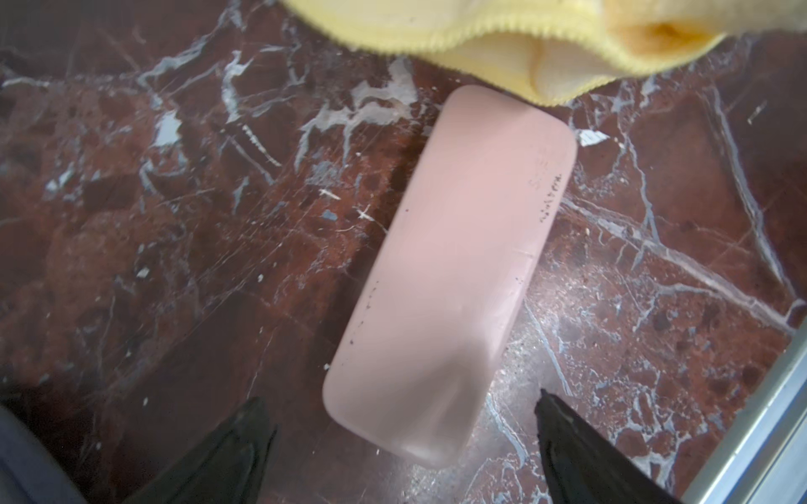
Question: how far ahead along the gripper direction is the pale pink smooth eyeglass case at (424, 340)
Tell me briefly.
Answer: Close to 3.3 centimetres.

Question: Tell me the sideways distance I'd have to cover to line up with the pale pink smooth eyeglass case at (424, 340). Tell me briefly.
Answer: Probably 1.0 centimetres to the right.

